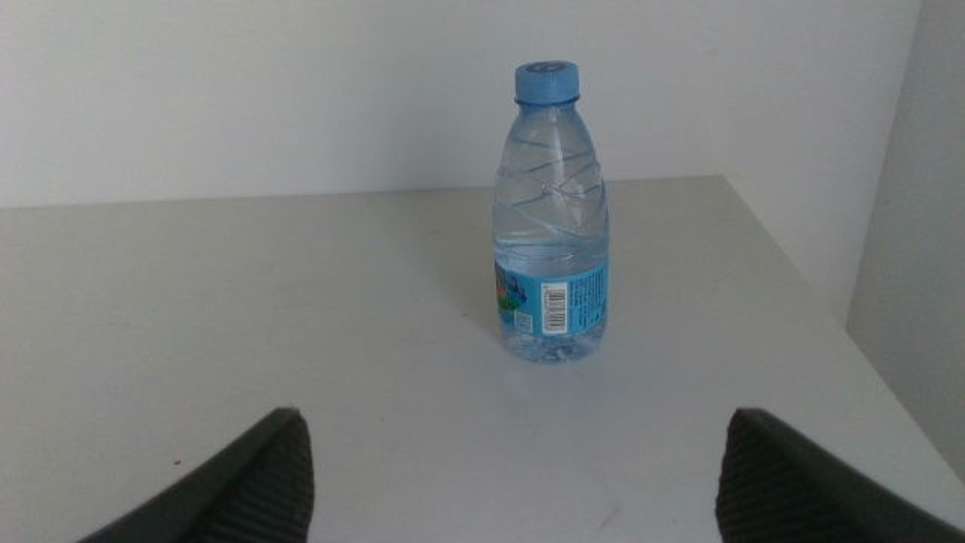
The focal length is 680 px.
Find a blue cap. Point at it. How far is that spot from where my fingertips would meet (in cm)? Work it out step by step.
Where the fingertips would meet: at (519, 452), depth ~ 11.9 cm
Blue cap: at (548, 80), depth ~ 32.2 cm
Forward = object depth - fingertip depth = 32.2 - 11.9 = 20.3 cm
Right of the fingertips ~ 2.5 cm
Down from the fingertips ~ -12.1 cm
Straight-line distance = sqrt(forward**2 + right**2 + down**2) = sqrt(20.3**2 + 2.5**2 + (-12.1)**2) = 23.8 cm
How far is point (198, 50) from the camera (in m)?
0.582
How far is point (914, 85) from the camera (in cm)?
55.8
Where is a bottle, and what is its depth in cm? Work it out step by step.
Location: (551, 217)
Edges: (493, 212), (606, 212)
Span in the image = 606 - 493 = 113 px
Physical span ~ 6.1 cm
Distance = focal length * physical span / span in the image = 680 * 6.1 / 113 = 36.7 cm
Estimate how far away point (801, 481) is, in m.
0.091
